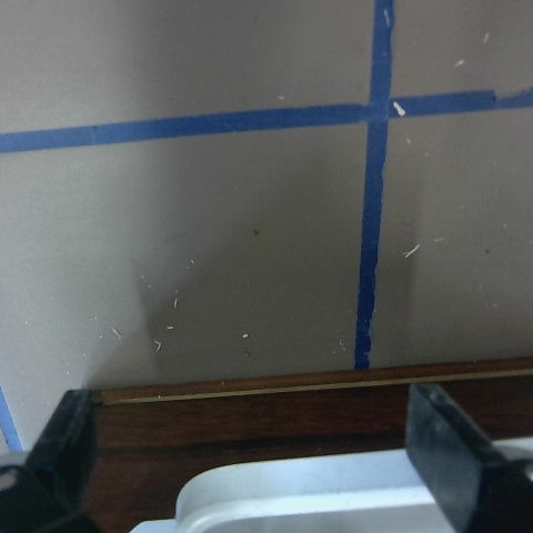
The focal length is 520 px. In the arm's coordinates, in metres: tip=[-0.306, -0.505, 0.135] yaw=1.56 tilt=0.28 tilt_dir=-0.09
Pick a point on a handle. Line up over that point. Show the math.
Handle: pixel (348, 499)
Where the gripper would land: (243, 218)
Gap right in the image ≈ 0.042 m
Gap up in the image ≈ -0.077 m
Image right, in the arm's axes = (cos(yaw), sin(yaw)) = (cos(1.56), sin(1.56)) = (0.011, 1.000)
Image up, in the arm's axes = (-sin(yaw), cos(yaw)) = (-1.000, 0.011)
Move = gap right · image right + gap up · image up = 0.042 · (0.011, 1.000) + (-0.077) · (-1.000, 0.011) = (0.077, 0.041) m
Target = tip + move = (-0.306, -0.505) + (0.077, 0.041) = (-0.229, -0.464) m
Length of the move = √(0.077² + 0.041²) = 0.087 m
Lined up before moving (within 0.02 m)? 0.087 ≥ 0.02, so no
